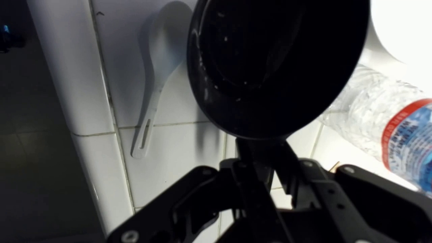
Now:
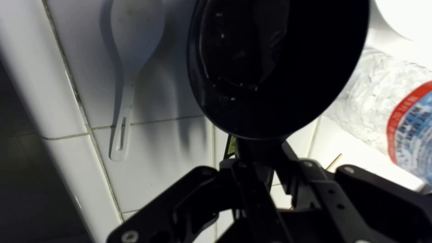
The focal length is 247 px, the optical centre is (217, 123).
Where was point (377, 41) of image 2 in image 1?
[374, 62]
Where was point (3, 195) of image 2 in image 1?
out of view
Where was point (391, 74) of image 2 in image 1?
[386, 92]
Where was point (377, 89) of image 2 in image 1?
[374, 104]
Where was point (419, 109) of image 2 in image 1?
[408, 123]
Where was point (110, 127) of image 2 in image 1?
[134, 127]
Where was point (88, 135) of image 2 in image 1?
[114, 134]
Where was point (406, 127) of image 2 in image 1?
[398, 137]
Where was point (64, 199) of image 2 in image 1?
[59, 199]
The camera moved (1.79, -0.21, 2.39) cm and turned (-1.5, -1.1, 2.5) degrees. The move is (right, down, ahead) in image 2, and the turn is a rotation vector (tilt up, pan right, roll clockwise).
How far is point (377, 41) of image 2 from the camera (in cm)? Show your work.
In image 1: (374, 62)
Lens distortion: small
Corrected for the turn = (374, 62) rotated by (1.5, 1.1, -2.5) degrees = (379, 47)
Parallax in y = 47 − 41 = 6 px, too small to triangulate
Depth by eye ≈ 22.2 cm
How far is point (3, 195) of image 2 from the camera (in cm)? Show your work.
In image 1: out of view, so can't triangulate
Depth by eye ≈ 121.2 cm
